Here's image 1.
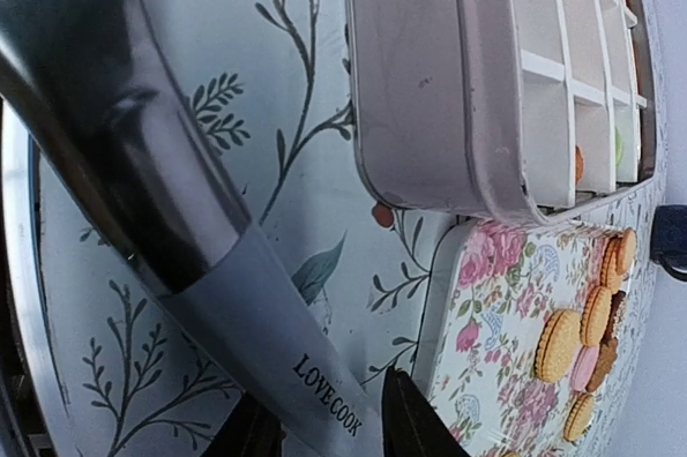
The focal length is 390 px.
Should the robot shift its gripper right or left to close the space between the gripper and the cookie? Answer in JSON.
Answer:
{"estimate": "right"}
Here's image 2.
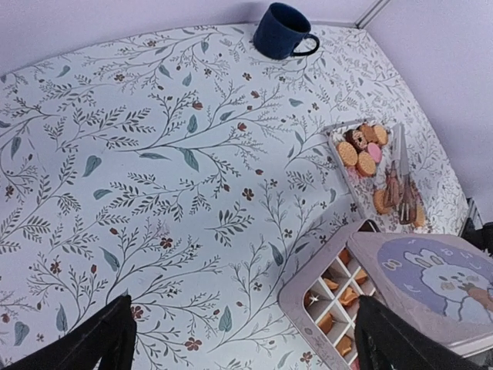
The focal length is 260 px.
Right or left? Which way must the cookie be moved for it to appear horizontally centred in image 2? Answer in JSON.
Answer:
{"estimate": "left"}
